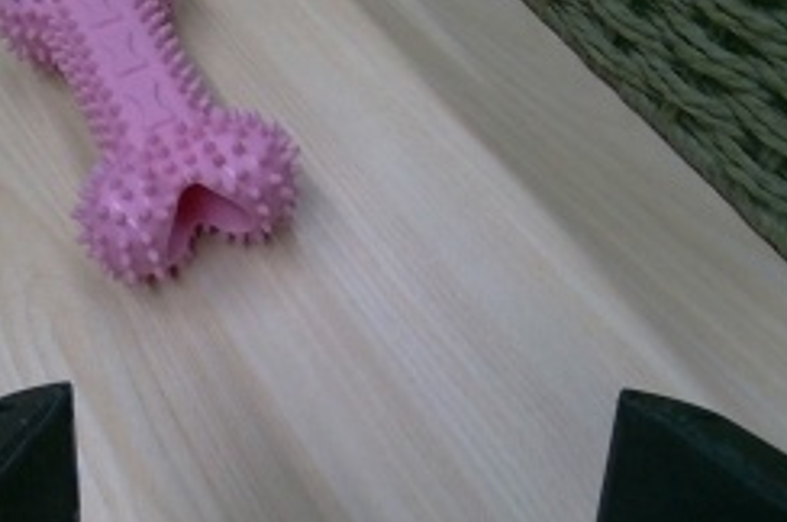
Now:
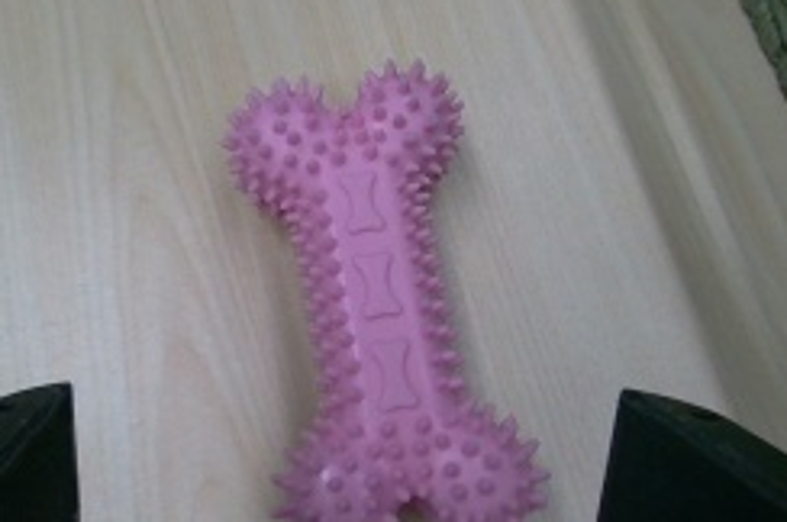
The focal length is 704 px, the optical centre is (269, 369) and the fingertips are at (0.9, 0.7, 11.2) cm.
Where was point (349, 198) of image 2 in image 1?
[89, 7]
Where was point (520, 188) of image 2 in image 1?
[247, 11]
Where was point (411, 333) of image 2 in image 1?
[157, 75]
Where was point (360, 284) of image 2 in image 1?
[108, 55]
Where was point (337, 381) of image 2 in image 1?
[107, 126]
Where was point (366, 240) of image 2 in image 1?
[107, 28]
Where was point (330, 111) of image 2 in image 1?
out of view
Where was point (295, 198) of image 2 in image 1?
[49, 27]
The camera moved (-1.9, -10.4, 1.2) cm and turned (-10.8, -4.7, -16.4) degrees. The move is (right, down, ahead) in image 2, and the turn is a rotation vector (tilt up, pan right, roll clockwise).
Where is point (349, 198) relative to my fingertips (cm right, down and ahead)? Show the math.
In image 1: (89, 7)
Lens distortion: small
With the camera's turn undone = (89, 7) rotated by (10.8, 4.7, 16.4) degrees = (271, -208)
Disparity in y = -208 - 198 = -406 px
Pixels from centre = -208 - 369 = -577 px
Depth = (focal length * move down - pixels from centre * move ahead) / disparity = (704 * (-10.4) - (-577) * 1.2) / (-406) = (-7321.6 - (-692.4)) / (-406) = -6629.2 / (-406) = 16.3 cm
Right of the camera = (x - centre x) * depth / focal length = (349 - 269) * 16.3 / 704 = 1.9 cm
Down from the camera = (y - centre y) * depth / focal length = (198 - 369) * 16.3 / 704 = -4.0 cm
From the fingertips = (right, down, depth) - fingertips = (1.9, -4.0, 16.3) - (0.9, 0.7, 11.2) = (1.0, -4.7, 5.1) cm
Would closing now pinch that exact spot? no
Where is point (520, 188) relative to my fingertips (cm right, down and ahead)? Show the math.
In image 1: (247, 11)
Lens distortion: small
With the camera's turn undone = (247, 11) rotated by (10.8, 4.7, 16.4) degrees = (441, -159)
Disparity in y = -159 - 188 = -347 px
Pixels from centre = -159 - 369 = -528 px
Depth = (focal length * move down - pixels from centre * move ahead) / disparity = (704 * (-10.4) - (-528) * 1.2) / (-347) = (-7321.6 - (-633.6)) / (-347) = -6688 / (-347) = 19.3 cm
Right of the camera = (x - centre x) * depth / focal length = (520 - 269) * 19.3 / 704 = 6.9 cm
Down from the camera = (y - centre y) * depth / focal length = (188 - 369) * 19.3 / 704 = -5.0 cm
From the fingertips = (right, down, depth) - fingertips = (6.9, -5.0, 19.3) - (0.9, 0.7, 11.2) = (6.0, -5.7, 8.1) cm
Would closing now pinch that exact spot? no
